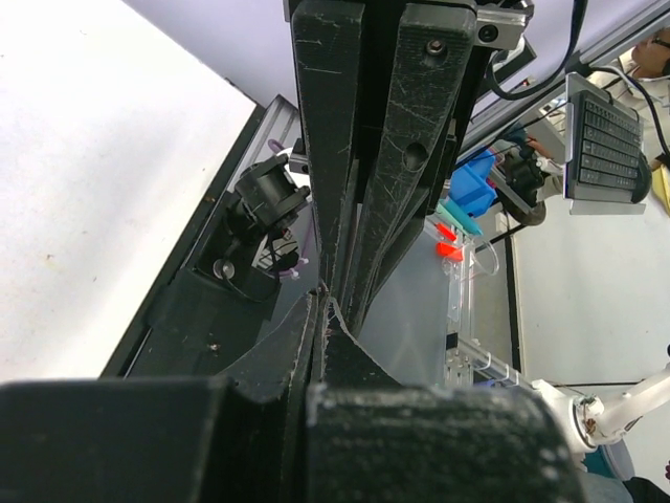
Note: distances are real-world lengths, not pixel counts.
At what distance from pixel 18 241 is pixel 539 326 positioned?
98.77 inches

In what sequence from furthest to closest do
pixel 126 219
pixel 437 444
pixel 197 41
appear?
pixel 197 41
pixel 126 219
pixel 437 444

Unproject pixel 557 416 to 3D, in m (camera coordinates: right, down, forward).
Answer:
(0.468, 0.333, 0.848)

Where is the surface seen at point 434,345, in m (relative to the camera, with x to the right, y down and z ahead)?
(0.196, 0.170, 0.787)

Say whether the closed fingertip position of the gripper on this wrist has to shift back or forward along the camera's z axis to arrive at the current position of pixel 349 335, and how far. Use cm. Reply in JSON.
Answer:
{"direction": "back", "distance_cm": 4.6}

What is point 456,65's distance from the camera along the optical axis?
0.408 ft

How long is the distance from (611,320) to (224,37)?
7.337 ft

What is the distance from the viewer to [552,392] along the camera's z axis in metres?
0.891

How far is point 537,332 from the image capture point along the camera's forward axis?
2.362 meters

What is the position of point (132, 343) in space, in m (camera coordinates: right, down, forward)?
(-0.224, 0.097, 0.457)

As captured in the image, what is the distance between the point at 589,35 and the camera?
1.853 feet

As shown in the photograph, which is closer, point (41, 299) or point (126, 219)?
point (41, 299)

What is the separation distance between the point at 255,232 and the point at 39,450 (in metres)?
0.559

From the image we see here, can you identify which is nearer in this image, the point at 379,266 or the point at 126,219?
the point at 379,266

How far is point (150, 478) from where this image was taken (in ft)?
0.096

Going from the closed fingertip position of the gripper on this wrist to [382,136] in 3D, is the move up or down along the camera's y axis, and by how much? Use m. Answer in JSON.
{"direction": "up", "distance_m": 0.058}

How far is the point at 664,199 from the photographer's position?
7.055ft

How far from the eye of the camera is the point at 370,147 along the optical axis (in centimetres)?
15.4

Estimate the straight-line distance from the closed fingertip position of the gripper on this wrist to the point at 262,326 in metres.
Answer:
0.431

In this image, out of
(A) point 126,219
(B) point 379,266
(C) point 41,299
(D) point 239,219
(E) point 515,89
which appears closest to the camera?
(B) point 379,266

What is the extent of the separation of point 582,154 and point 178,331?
0.579 metres

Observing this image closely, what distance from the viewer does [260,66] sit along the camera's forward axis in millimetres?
719

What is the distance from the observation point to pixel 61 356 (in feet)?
1.350

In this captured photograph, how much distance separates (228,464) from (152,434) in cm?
1.3

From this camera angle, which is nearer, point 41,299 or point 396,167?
point 396,167

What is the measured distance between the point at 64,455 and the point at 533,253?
114.60 inches

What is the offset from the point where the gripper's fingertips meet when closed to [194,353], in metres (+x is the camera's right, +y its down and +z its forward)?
(-0.161, 0.099, 0.342)
